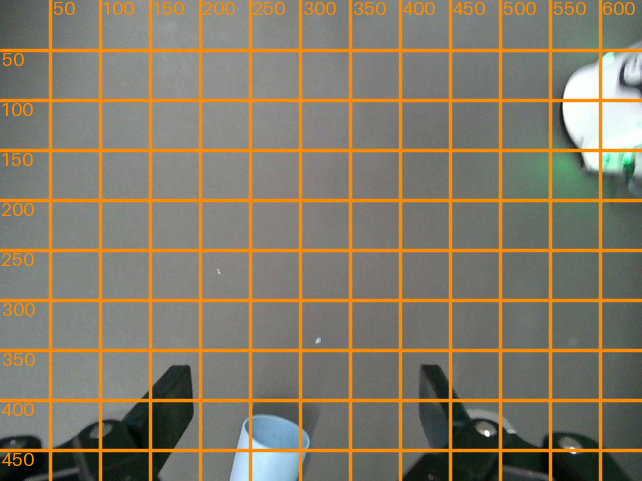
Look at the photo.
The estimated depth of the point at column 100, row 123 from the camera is 18 inches.
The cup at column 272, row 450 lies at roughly 16 inches from the camera.
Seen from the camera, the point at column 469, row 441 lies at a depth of 4 inches.
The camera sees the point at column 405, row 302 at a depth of 21 inches.
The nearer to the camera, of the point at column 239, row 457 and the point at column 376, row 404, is the point at column 239, row 457.
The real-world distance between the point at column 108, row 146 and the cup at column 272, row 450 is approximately 15 inches.
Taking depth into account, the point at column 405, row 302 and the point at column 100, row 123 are 17 inches apart.
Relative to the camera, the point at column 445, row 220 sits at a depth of 21 inches.
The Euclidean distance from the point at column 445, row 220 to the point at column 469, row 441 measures 19 inches.
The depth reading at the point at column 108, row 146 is 18 inches.
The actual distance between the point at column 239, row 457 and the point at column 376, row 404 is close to 7 inches.
